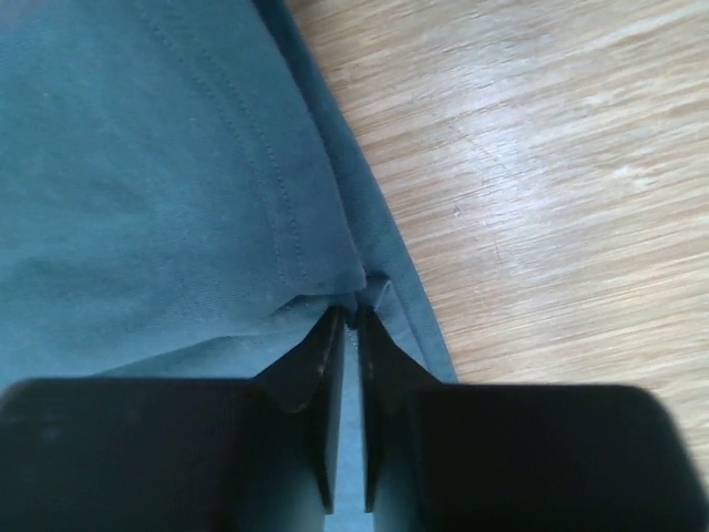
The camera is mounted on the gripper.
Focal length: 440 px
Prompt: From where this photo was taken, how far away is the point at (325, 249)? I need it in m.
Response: 0.140 metres

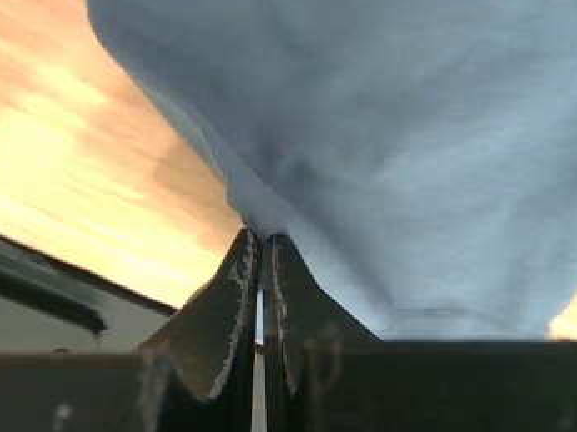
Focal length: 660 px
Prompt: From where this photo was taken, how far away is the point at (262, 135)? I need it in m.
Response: 0.194 metres

